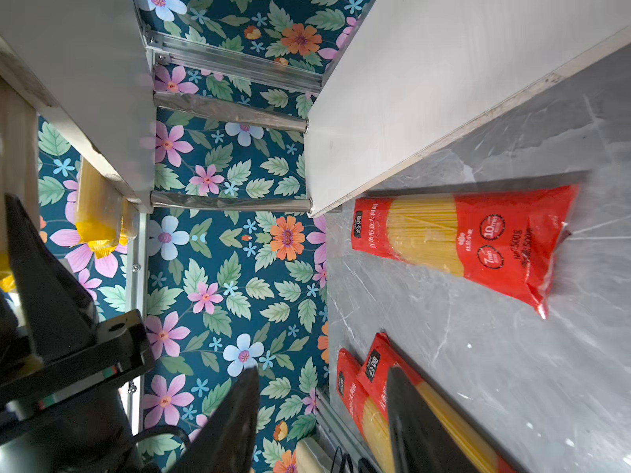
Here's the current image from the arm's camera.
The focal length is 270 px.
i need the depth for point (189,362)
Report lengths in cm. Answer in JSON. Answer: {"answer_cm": 57.9}
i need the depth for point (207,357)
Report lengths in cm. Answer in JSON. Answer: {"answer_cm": 59.3}
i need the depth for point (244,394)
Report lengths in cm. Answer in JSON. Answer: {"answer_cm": 7.9}
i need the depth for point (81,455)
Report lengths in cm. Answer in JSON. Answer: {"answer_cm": 14.8}
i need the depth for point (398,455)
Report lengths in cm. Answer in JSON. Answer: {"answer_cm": 8.2}
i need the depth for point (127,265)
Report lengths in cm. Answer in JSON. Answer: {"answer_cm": 52.1}
